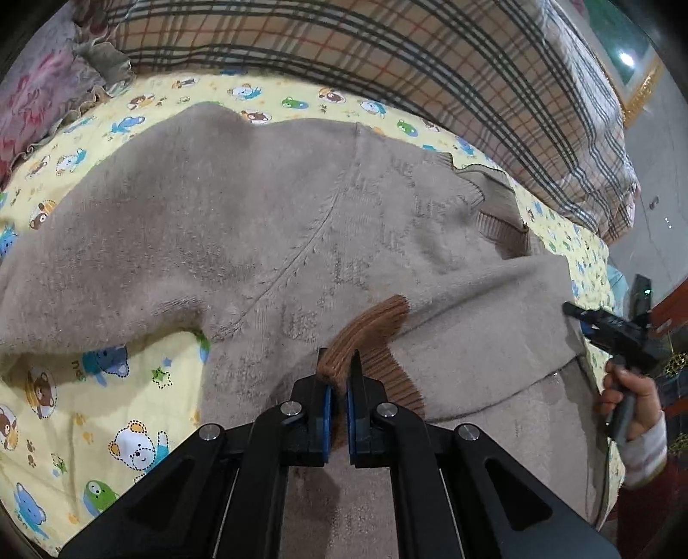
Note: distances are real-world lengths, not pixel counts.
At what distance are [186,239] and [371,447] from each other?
12.9 centimetres

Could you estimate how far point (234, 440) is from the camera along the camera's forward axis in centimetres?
6.5

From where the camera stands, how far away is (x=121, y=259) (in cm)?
9.3

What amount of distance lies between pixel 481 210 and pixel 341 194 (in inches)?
6.53

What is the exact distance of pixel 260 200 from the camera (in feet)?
0.533

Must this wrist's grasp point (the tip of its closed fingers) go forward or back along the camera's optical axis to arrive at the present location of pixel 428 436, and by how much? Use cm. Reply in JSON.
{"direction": "back", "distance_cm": 6.8}

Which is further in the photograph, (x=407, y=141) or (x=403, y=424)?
(x=407, y=141)

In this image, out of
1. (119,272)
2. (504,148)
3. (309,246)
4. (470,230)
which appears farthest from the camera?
(504,148)

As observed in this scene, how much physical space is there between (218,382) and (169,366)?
29mm

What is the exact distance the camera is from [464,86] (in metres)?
0.260

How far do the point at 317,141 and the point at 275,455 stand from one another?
217mm

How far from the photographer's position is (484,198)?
0.243m

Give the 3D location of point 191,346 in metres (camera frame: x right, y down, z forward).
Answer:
(-0.078, 0.032, 0.123)

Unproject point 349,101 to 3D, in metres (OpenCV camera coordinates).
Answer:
(0.013, -0.220, 0.259)

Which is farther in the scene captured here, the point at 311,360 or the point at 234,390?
the point at 311,360

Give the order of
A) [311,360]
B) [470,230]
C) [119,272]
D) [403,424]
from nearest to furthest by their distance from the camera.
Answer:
[403,424], [119,272], [311,360], [470,230]

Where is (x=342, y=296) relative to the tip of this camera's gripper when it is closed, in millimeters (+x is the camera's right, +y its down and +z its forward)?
(3, -29, 29)

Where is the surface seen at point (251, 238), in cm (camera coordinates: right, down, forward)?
(-5.2, -2.9, 15.0)

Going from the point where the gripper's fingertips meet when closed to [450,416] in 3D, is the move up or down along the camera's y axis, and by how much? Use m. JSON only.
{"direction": "down", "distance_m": 0.051}

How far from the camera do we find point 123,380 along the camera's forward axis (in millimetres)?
98

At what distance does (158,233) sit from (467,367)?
21.1 cm

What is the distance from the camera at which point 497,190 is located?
0.250 metres

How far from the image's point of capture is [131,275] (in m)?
0.098

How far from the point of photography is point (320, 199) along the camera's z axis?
0.180 meters

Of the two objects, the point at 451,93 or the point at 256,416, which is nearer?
the point at 256,416

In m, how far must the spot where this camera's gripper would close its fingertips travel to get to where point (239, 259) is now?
0.076

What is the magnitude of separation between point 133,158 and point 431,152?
0.275 meters
